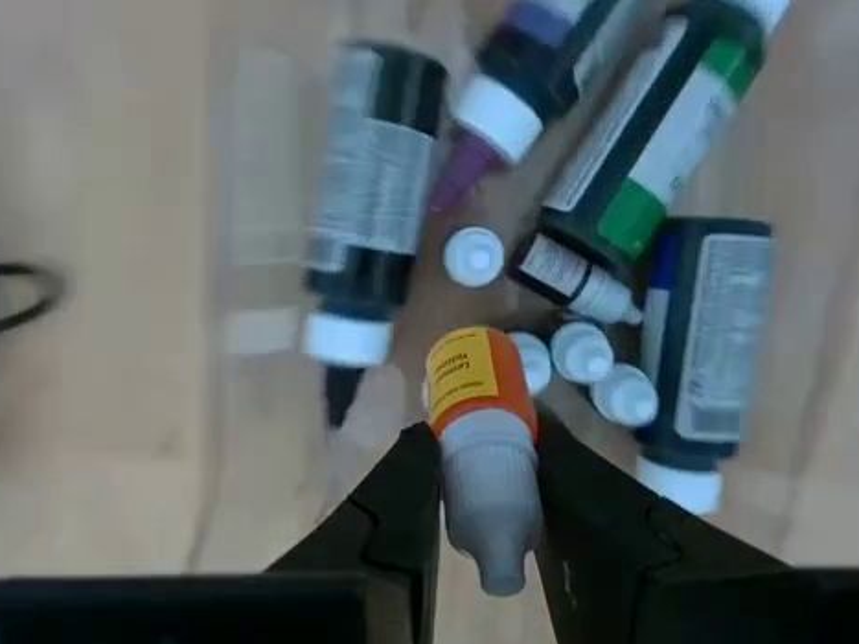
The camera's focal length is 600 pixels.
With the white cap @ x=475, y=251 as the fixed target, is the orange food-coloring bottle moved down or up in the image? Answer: Up
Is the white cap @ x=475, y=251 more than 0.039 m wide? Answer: No
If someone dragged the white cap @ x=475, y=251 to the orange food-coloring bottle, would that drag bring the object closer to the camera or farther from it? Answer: Closer
